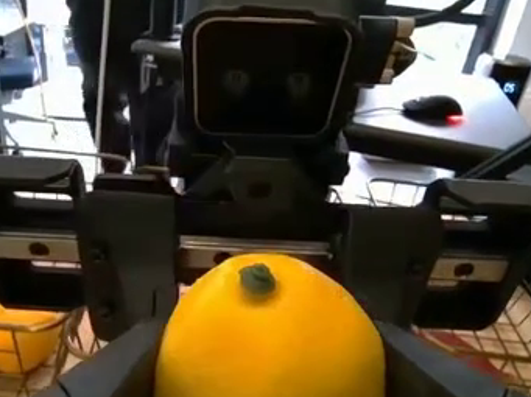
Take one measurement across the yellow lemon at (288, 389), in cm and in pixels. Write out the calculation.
True size ≈ 4.0 cm
Endpoints: (156, 389), (383, 389)
Size in pixels = 383 − 156 = 227 px
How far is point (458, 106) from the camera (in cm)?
96.5
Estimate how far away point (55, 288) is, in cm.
17.6
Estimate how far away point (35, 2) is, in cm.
281.0
